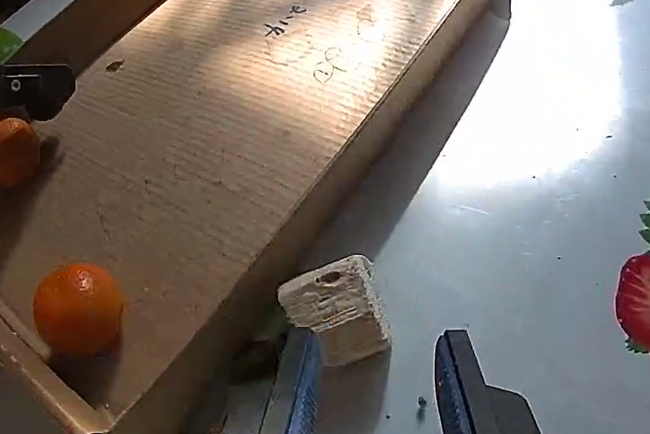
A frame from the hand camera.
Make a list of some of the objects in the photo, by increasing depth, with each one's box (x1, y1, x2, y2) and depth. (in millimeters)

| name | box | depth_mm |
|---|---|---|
| white foam block | [277, 255, 391, 366] | 149 |
| orange fruit | [32, 263, 125, 358] | 162 |

